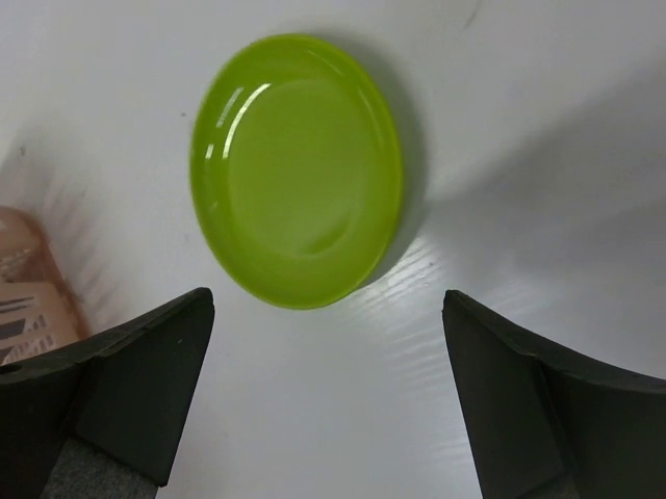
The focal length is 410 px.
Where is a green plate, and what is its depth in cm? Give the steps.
Location: (297, 165)
Edges: (296, 34), (296, 308)
Size in pixels = 308 - 34 = 274 px
Actual size ≈ 14.9 cm
Distance from the camera = focal length · actual size / size in pixels = 410 · 14.9 / 274 = 22.3 cm
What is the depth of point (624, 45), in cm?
15.3
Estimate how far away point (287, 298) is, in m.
0.24
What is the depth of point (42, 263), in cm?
41.4
